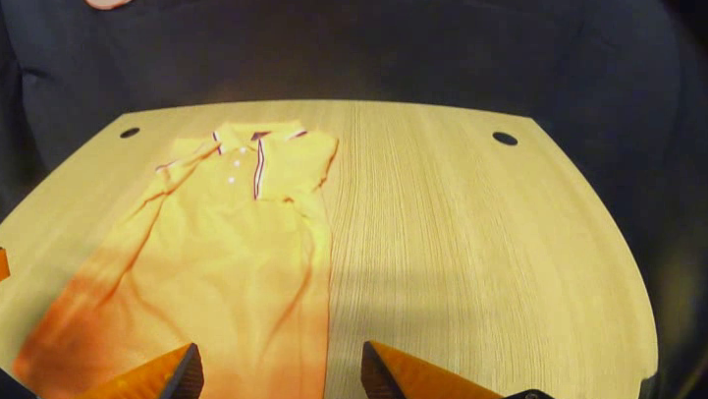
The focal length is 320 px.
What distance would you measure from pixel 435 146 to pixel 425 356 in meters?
0.388

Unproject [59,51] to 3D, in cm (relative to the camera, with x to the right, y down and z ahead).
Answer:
(-71.2, -47.4, 45.7)

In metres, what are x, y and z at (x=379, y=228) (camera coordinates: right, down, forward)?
(0.028, 0.034, 0.333)

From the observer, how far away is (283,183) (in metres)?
0.388

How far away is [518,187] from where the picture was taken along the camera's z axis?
428 mm

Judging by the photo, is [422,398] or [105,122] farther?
[105,122]

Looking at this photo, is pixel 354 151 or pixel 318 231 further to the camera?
pixel 354 151

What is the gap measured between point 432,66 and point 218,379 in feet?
2.255

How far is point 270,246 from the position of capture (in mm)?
297

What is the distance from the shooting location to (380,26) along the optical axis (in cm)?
54.2

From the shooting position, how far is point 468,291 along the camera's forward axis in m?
0.267

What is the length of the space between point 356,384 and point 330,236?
166 mm

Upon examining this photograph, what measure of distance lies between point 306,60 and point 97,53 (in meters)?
0.558

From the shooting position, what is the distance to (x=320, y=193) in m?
0.376

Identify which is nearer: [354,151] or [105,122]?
[354,151]

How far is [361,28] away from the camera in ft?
1.805

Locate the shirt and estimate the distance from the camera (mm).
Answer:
(222, 288), 249 mm

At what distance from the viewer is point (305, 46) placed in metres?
0.589
